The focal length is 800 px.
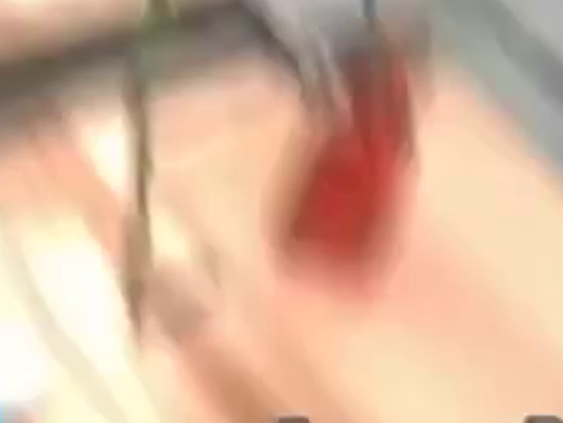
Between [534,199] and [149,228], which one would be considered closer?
[534,199]

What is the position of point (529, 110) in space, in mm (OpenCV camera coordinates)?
(668, -269, 2152)

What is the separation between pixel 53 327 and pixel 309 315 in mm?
170

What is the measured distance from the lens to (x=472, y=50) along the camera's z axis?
2.288 metres

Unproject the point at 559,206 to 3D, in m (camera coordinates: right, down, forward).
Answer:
(0.163, -0.003, 0.462)

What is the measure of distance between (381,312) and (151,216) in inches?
9.23

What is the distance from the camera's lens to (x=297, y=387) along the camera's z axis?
0.520 m

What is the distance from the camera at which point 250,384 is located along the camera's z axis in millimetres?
516

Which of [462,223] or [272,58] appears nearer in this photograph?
[462,223]

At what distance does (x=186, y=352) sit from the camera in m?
0.525

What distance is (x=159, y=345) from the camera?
0.526 metres

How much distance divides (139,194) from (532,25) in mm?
2135

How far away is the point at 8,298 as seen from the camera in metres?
0.533

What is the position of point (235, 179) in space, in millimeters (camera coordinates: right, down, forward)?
(-34, -23, 631)

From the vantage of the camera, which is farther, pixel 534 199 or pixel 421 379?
pixel 534 199

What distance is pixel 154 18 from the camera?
72.2 centimetres

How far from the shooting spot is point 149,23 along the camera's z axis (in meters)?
0.716

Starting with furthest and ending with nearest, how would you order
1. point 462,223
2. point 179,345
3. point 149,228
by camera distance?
1. point 149,228
2. point 179,345
3. point 462,223

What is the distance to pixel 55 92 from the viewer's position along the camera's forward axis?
2.125 ft

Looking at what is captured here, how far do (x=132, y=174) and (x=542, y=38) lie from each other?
80.11 inches

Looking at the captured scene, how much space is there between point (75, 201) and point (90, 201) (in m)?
0.010

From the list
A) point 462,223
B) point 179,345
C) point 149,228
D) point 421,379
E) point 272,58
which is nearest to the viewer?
point 421,379

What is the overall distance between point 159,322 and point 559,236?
261 mm
